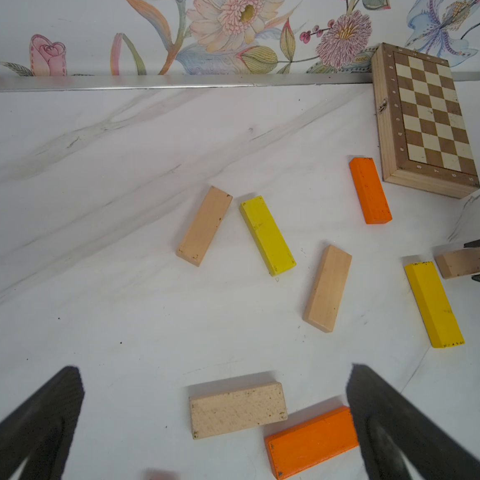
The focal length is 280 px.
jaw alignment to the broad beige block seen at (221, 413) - right by 0.5 cm; down by 16.7 cm
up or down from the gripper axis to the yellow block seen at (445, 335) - down
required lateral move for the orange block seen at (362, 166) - right
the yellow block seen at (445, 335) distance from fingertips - 33.4 cm
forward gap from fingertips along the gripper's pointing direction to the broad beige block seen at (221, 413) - 9.0 cm
